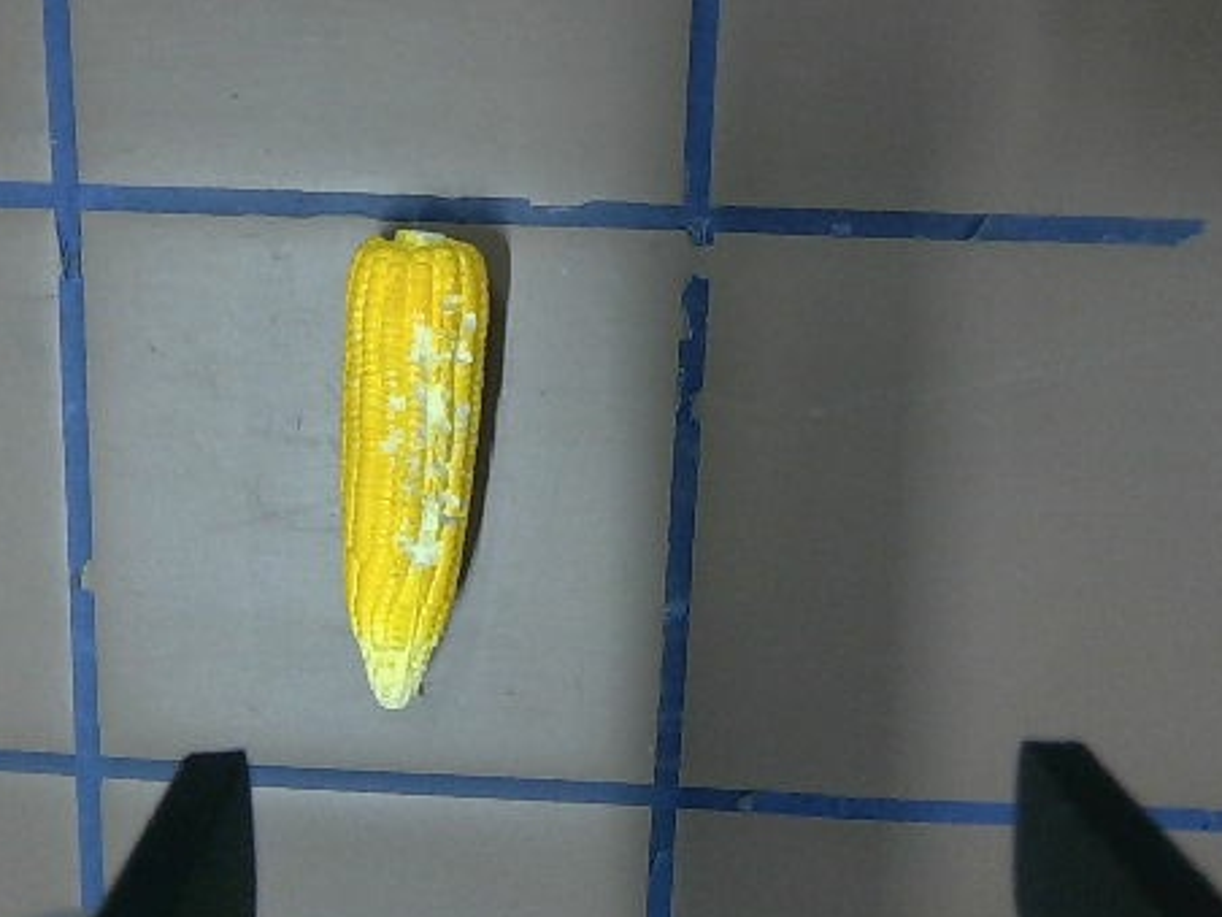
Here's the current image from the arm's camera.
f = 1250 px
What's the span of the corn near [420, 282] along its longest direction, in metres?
0.182 metres
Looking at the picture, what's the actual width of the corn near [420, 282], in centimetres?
4.7 centimetres
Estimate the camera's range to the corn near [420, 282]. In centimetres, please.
43.3 centimetres
